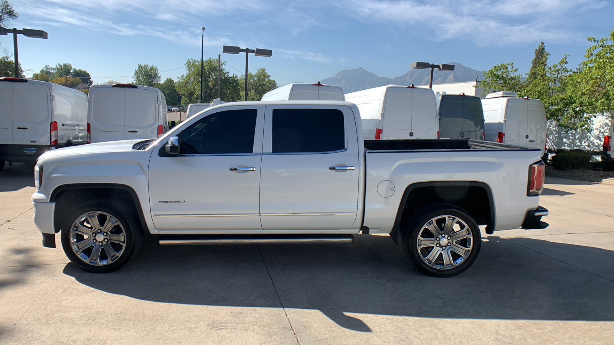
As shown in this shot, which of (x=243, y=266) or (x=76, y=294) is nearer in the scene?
(x=76, y=294)

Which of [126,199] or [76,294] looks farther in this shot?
[126,199]

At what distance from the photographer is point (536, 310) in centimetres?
390

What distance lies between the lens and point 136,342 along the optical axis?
10.5 ft

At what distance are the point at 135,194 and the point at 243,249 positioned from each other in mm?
1578

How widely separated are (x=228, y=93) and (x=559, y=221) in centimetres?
6077

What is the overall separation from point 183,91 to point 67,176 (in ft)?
200

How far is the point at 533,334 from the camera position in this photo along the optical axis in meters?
3.46

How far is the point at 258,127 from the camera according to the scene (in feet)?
15.2

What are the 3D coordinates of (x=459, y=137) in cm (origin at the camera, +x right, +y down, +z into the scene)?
(427, -98, 1201)

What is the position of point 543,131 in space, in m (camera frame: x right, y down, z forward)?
(7.44, -1.30, 13.51)

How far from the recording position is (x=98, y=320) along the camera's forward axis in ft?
11.5

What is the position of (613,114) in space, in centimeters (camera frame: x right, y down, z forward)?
(1012, -191, 1416)

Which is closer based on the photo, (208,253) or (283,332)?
(283,332)

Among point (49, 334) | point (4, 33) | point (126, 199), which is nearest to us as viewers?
point (49, 334)

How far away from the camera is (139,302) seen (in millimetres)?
3857

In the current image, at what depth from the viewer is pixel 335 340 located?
329 cm

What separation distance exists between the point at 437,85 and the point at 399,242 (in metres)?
49.5

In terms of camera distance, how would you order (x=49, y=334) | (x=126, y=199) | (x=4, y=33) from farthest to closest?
(x=4, y=33) → (x=126, y=199) → (x=49, y=334)

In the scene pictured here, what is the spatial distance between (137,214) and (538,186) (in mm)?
4357

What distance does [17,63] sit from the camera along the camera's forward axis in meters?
17.0

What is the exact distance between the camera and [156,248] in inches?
214

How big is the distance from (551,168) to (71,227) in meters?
16.5
